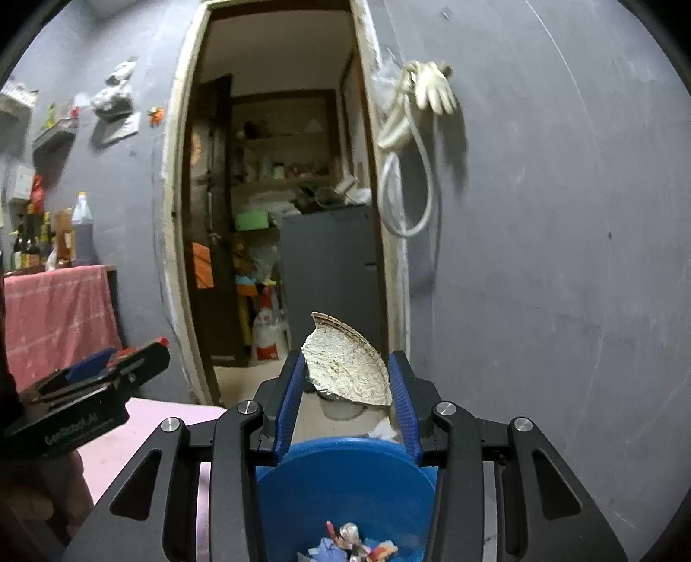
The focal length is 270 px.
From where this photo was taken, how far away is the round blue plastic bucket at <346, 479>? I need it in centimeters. Close to 35.6 cm.
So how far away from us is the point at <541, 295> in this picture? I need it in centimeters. That's 40.2 cm.
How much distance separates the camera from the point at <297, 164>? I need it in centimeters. 195.3 cm from the camera.
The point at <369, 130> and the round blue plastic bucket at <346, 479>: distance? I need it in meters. Around 1.013 m, point to point.
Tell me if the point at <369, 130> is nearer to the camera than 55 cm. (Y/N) N
